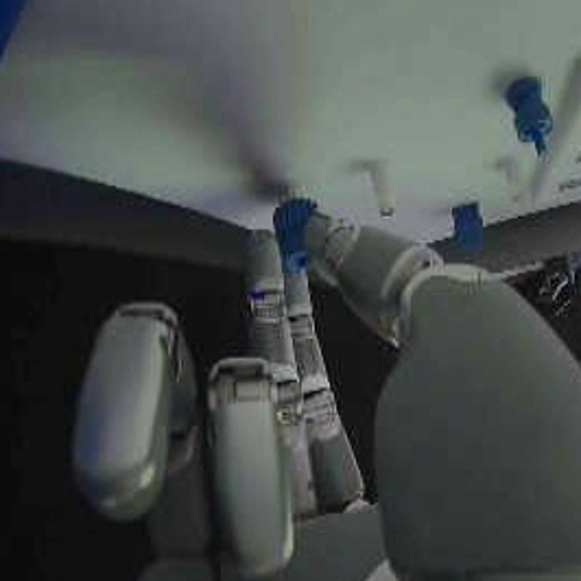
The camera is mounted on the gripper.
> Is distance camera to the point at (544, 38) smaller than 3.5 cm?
No
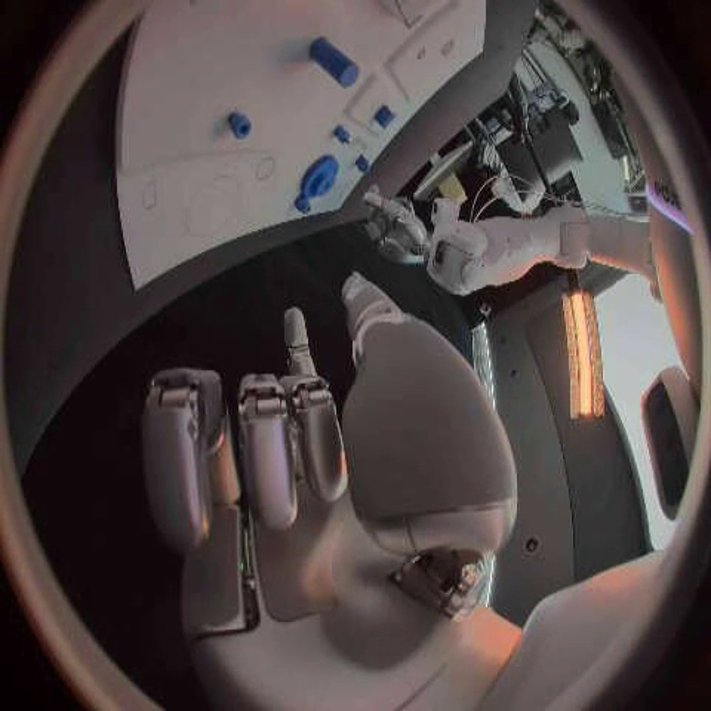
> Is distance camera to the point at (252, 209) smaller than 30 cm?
Yes
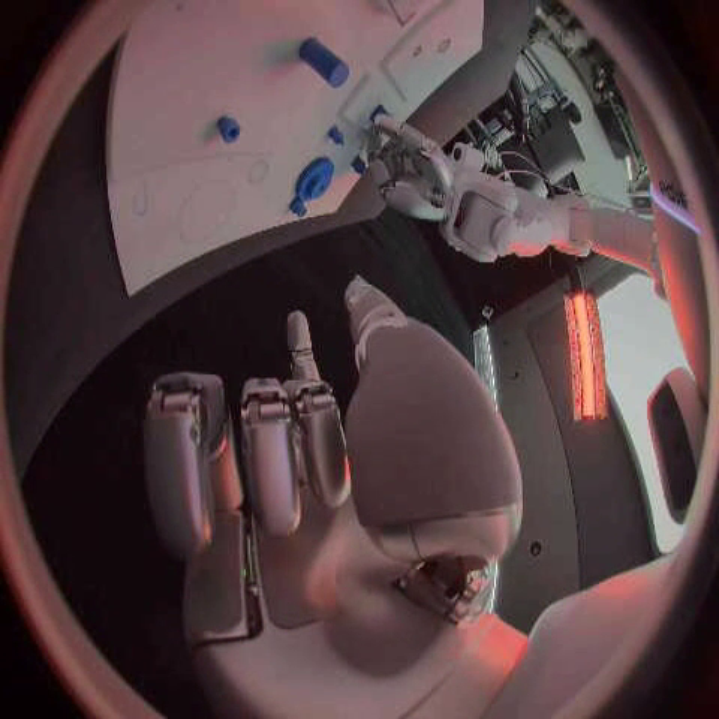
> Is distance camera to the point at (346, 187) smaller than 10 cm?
No
